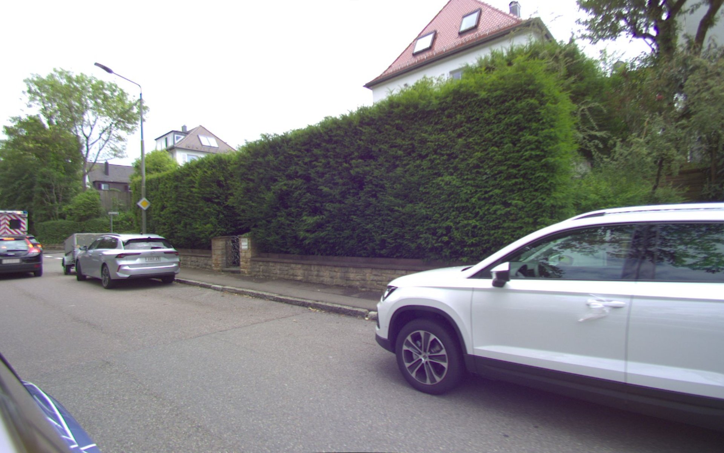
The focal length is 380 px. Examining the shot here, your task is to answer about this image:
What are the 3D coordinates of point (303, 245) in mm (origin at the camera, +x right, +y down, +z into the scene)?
(-1420, 532, 10098)

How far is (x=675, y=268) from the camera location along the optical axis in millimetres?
2349

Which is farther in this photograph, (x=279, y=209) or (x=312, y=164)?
(x=279, y=209)

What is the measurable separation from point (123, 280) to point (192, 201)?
4.16 m

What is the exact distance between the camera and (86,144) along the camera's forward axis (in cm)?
3282

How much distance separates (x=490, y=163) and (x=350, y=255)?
4.14 metres

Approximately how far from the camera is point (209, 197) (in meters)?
12.9

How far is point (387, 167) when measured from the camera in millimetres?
7958

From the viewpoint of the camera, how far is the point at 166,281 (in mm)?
11305

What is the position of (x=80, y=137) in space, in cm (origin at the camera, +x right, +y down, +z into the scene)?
(-2638, -809, 3591)

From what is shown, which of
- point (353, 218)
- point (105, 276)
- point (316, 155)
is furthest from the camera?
point (105, 276)

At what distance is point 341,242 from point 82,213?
30681mm

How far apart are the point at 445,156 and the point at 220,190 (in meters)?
8.37

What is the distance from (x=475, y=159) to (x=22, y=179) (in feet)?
142

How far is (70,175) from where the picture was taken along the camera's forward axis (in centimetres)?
3667

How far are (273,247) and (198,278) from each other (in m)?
2.75

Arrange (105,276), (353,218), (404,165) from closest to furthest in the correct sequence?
1. (404,165)
2. (353,218)
3. (105,276)

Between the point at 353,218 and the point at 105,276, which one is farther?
the point at 105,276

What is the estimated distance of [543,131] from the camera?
602 centimetres

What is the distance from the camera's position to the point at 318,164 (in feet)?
30.7

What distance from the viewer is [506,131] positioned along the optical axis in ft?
20.6

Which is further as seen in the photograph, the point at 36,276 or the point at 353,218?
the point at 36,276

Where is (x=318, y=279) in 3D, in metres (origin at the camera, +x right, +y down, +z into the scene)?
(-0.94, 1.31, 9.35)
